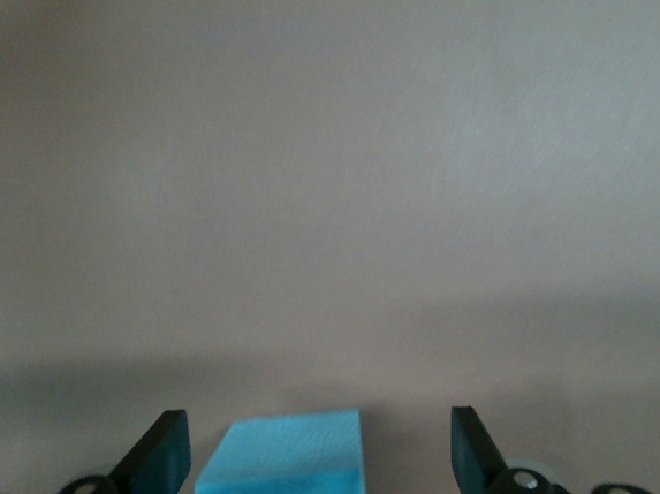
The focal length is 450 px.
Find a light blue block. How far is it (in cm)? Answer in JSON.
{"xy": [282, 472], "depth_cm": 15.6}
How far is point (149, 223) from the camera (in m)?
0.21
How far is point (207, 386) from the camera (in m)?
0.21
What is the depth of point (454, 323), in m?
0.21
